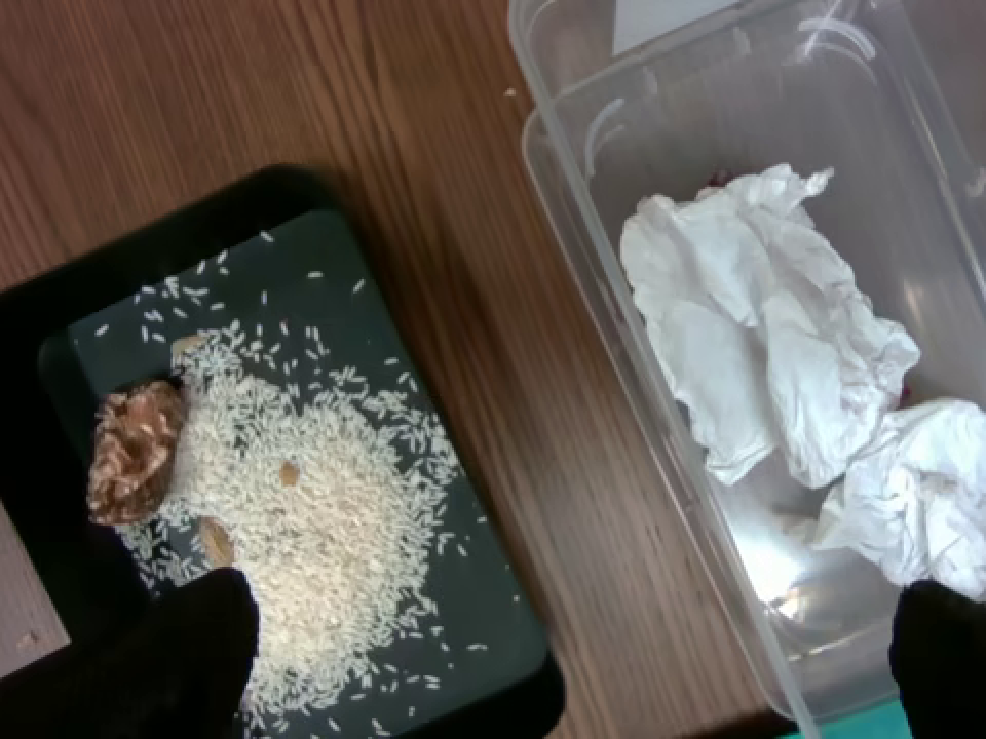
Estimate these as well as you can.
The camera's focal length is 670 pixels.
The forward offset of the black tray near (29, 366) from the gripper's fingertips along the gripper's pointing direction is 0.207 meters.
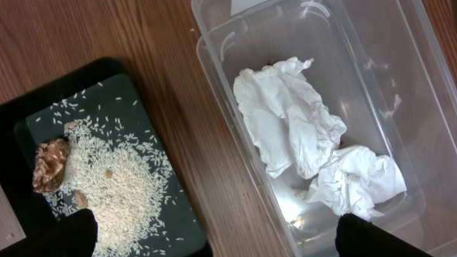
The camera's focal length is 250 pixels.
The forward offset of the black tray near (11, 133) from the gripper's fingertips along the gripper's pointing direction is 0.209 meters.
